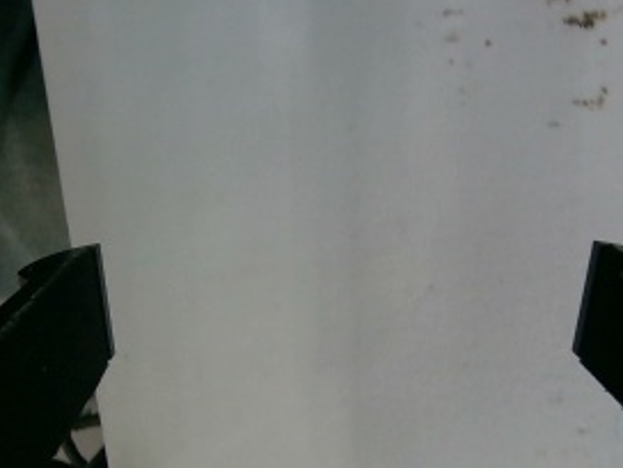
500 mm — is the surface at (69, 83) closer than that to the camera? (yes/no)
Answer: Yes
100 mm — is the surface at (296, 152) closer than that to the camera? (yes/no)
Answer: No
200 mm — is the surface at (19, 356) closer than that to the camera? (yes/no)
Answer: Yes
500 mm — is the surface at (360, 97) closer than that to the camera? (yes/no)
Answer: Yes
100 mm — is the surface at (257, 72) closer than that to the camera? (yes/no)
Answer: No
